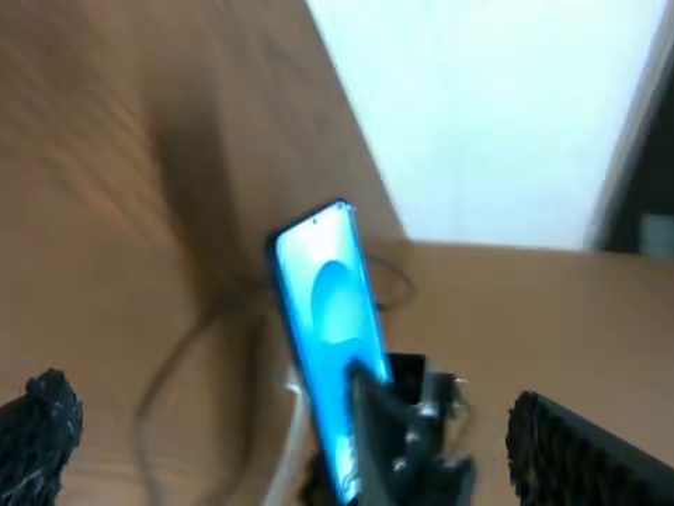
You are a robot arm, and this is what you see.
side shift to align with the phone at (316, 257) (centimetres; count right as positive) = 1.2
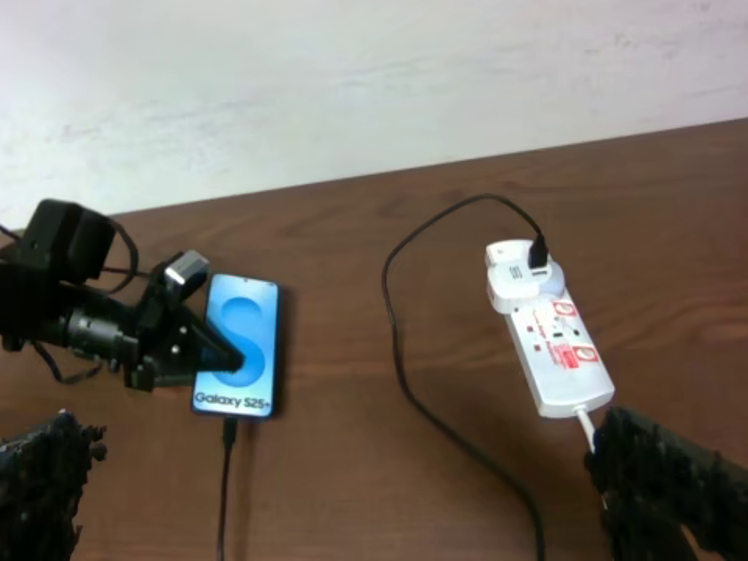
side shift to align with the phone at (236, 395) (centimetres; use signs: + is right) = -9.1
